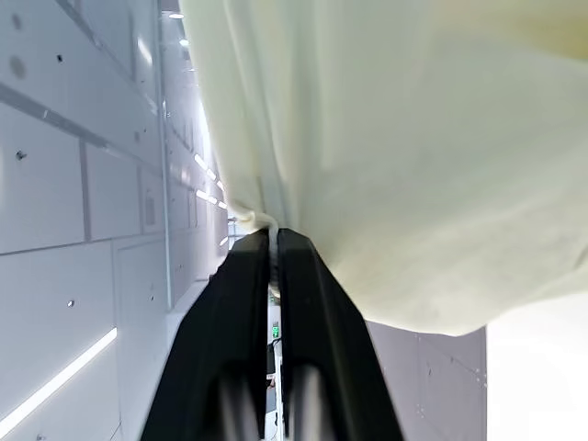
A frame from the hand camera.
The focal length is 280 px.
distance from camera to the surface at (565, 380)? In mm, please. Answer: 291 millimetres, roughly.
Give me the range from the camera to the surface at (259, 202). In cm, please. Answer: About 9.8 centimetres from the camera.
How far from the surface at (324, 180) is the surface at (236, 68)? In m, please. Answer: That's roughly 0.049 metres.
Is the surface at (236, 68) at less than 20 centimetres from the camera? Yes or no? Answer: Yes
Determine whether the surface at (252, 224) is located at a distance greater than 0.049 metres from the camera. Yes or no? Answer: Yes
